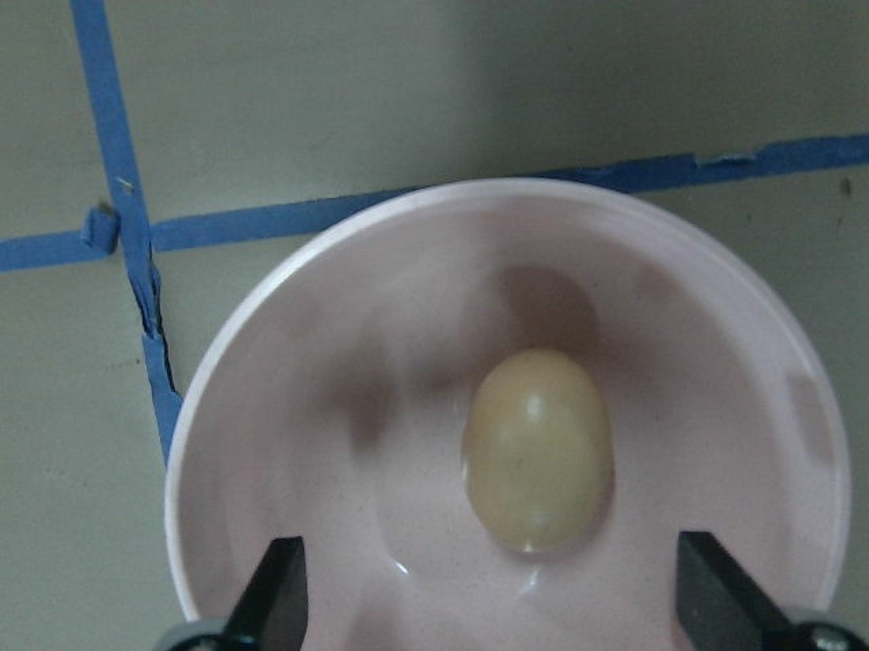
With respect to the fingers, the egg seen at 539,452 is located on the right.
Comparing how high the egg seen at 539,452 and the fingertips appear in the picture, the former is higher.
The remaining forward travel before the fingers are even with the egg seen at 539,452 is 0.01 metres.
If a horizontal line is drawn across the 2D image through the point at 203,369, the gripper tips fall below it.
